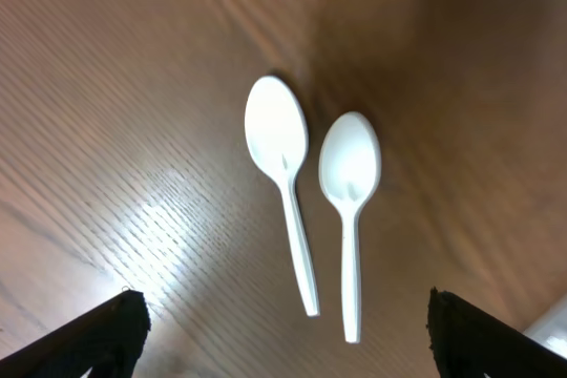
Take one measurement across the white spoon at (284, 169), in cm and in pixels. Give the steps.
True size ≈ 15.7 cm
Opposite edges: (262, 78), (317, 300)
Size in the image = √((317 - 262)² + (300 - 78)²) = 229 px
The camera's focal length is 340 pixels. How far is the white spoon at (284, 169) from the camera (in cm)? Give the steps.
Depth = focal length × true size / size in the image = 340 × 15.7 / 229 = 23.3 cm
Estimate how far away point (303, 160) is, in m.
0.220
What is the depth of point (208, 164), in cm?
22.3
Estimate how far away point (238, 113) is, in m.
0.216
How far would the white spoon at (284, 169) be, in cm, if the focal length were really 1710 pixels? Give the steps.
Depth = focal length × true size / size in the image = 1710 × 15.7 / 229 = 117.2 cm
